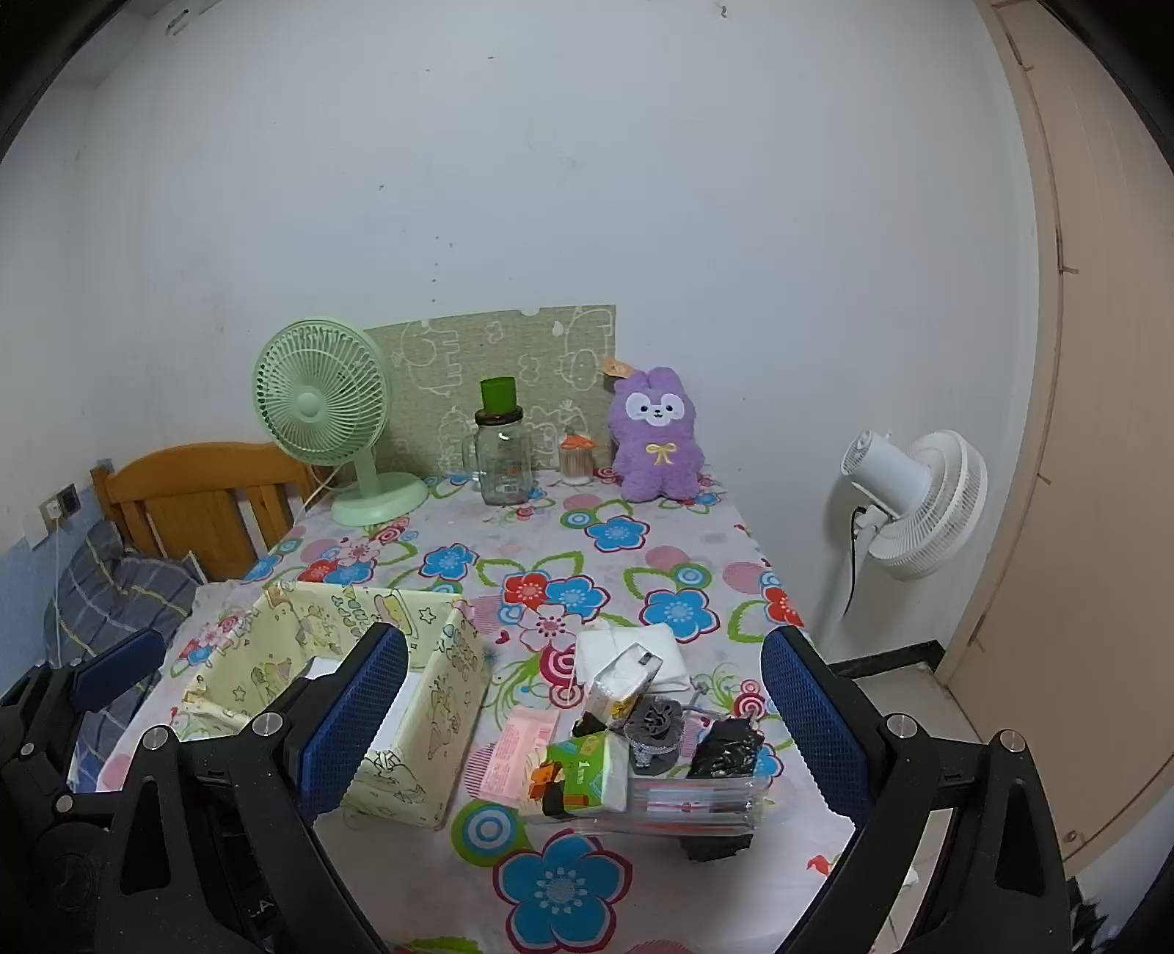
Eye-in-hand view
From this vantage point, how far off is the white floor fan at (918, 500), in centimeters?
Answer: ~61.5 centimeters
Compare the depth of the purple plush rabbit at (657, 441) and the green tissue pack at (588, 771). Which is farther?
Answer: The purple plush rabbit
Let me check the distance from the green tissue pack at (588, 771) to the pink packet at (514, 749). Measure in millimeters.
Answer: ~84 millimeters
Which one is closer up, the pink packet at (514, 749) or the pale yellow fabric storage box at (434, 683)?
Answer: The pale yellow fabric storage box
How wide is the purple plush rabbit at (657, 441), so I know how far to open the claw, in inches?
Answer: ~4.8 inches
